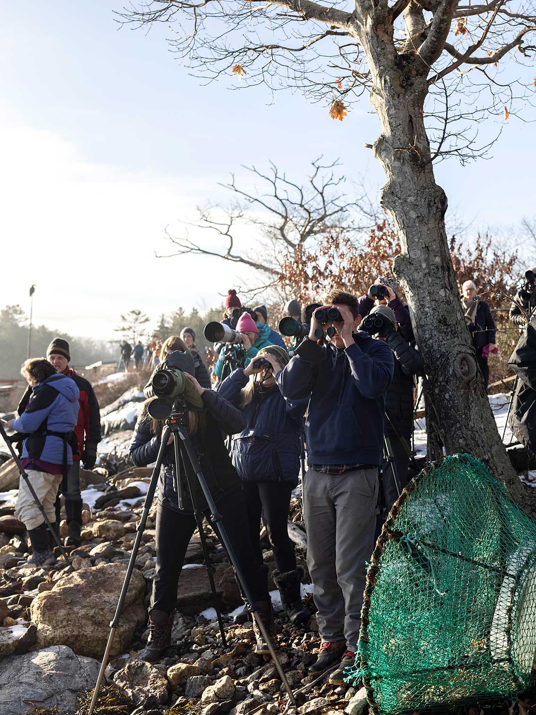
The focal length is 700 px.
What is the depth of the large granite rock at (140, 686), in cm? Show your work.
Opposite edges: (113, 683), (168, 684)
Real size ≈ 33.5 cm
Apparent size = √((168 - 113)² + (684 - 683)²) = 55 px
Distance = focal length · real size / apparent size = 700 · 33.5 / 55 = 426.4 cm
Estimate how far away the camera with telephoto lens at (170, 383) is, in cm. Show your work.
Opposite edges: (150, 383), (186, 383)
Real size ≈ 21.6 cm
Apparent size = 186 - 150 = 36 px
Distance = focal length · real size / apparent size = 700 · 21.6 / 36 = 420.0 cm
